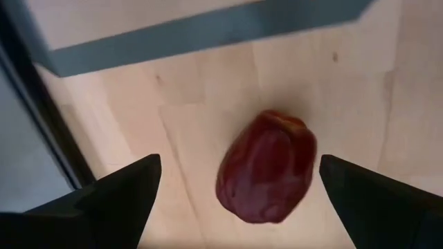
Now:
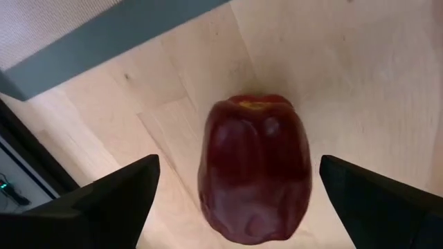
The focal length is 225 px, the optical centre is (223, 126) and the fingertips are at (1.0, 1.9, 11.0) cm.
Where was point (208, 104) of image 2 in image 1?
[219, 111]
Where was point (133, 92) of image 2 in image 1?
[160, 90]
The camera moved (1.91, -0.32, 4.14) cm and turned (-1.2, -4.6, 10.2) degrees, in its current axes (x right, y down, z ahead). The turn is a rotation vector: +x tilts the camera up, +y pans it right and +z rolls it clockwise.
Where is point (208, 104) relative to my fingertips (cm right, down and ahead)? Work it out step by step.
Match in image 1: (219, 111)
Lens distortion: small
Corrected for the turn = (219, 111) rotated by (1.2, 4.6, -10.2) degrees = (234, 106)
Disparity in x = 234 - 208 = 26 px
Pixels from centre = 234 - 223 = 11 px
Depth = (focal length * move right - pixels from centre * move ahead) / disparity = (225 * 1.91 - 11 * 4.14) / 26 = (429.75 - 45.54) / 26 = 384.21 / 26 = 14.8 cm
Right of the camera = (x - centre x) * depth / focal length = (208 - 223) * 14.8 / 225 = -1.0 cm
Down from the camera = (y - centre y) * depth / focal length = (104 - 126) * 14.8 / 225 = -1.4 cm
From the fingertips = (right, down, depth) - fingertips = (-1.0, -1.4, 14.8) - (1.0, 1.9, 11.0) = (-2.0, -3.3, 3.8) cm
If I closed now, would that point be between the fingertips? no
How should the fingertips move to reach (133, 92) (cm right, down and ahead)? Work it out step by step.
Match in image 1: (160, 90)
Lens distortion: small
Corrected for the turn = (160, 90) rotated by (1.2, 4.6, -10.2) degrees = (173, 96)
Disparity in x = 173 - 133 = 40 px
Pixels from centre = 173 - 223 = -50 px
Depth = (focal length * move right - pixels from centre * move ahead) / disparity = (225 * 1.91 - (-50) * 4.14) / 40 = (429.75 - (-207)) / 40 = 636.75 / 40 = 15.9 cm
Right of the camera = (x - centre x) * depth / focal length = (133 - 223) * 15.9 / 225 = -6.4 cm
Down from the camera = (y - centre y) * depth / focal length = (92 - 126) * 15.9 / 225 = -2.4 cm
From the fingertips = (right, down, depth) - fingertips = (-6.4, -2.4, 15.9) - (1.0, 1.9, 11.0) = (-7.4, -4.3, 4.9) cm
If I closed now, would that point be between the fingertips? no
